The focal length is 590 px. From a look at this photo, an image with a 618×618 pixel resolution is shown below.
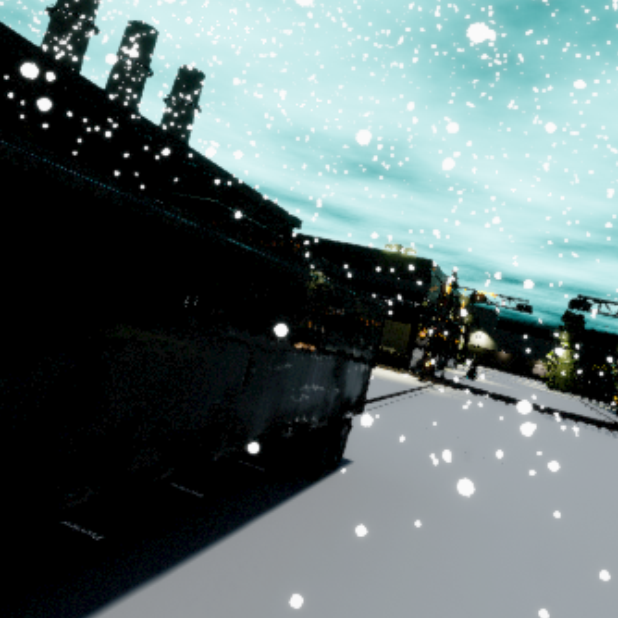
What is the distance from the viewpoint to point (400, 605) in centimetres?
811

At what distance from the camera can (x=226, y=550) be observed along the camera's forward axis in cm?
851

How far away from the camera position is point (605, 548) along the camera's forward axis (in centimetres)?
1315

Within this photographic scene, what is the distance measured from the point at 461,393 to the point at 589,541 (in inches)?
1335

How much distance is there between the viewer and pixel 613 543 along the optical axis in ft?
45.1

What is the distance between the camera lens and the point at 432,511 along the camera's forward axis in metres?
12.7

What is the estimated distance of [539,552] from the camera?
1176 cm

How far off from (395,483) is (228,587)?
7407 mm

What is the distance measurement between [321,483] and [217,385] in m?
5.90

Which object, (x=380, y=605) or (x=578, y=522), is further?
(x=578, y=522)

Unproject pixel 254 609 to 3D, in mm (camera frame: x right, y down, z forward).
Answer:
(-588, 3278, 7160)

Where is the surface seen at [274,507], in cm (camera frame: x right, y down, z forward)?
(-55, 328, 1066)

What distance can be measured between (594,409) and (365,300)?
68550 mm

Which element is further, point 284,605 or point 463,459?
point 463,459

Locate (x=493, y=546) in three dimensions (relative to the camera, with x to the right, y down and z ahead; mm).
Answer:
(3397, 4242, 11426)

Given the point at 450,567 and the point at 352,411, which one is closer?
the point at 450,567

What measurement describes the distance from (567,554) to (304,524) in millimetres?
5550

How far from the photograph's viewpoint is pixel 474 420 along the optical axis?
3097cm

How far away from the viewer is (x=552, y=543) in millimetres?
12580

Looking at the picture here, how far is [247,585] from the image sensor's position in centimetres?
766

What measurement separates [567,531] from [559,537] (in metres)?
0.76

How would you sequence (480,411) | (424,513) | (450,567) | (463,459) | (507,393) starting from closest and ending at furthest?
(450,567) < (424,513) < (463,459) < (480,411) < (507,393)

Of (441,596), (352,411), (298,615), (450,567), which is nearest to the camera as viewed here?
(298,615)
